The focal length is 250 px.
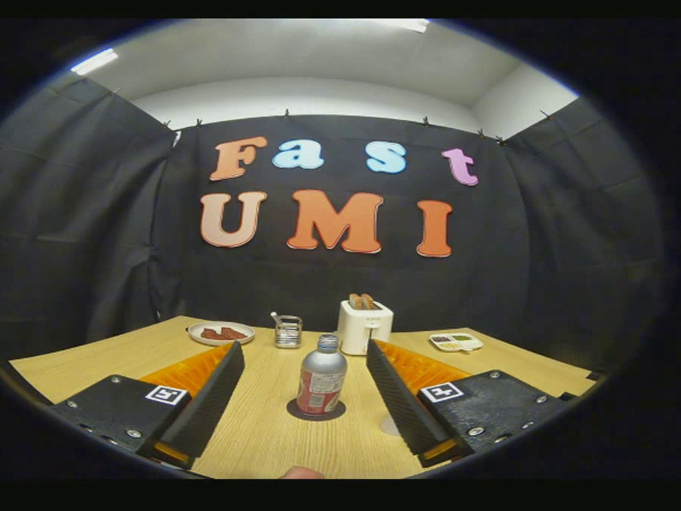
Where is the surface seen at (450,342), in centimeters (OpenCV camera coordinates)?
(36.0, 30.8, 68.3)

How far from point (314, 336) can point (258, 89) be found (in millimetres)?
1857

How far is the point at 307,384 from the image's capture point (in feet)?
1.07

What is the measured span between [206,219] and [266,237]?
315 mm

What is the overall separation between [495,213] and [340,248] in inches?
29.11

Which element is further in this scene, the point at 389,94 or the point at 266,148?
the point at 389,94

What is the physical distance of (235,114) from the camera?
1276mm

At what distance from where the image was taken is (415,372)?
0.10 metres

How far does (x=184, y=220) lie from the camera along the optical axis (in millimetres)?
983

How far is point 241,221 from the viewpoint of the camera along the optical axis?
974 mm

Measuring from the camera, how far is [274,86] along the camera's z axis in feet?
4.43

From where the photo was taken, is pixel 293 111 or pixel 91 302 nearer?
pixel 91 302

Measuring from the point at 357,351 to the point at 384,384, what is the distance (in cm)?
53.9

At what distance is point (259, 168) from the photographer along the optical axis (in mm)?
1001

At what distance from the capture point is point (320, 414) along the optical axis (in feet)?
1.07

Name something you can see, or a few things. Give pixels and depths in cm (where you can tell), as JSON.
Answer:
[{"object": "worktop", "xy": [261, 437], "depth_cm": 23.9}, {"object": "person", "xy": [303, 472]}]

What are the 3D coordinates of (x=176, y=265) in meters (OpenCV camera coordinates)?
(-0.752, 0.051, 0.958)

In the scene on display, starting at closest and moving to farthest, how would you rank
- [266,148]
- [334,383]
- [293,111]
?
1. [334,383]
2. [266,148]
3. [293,111]
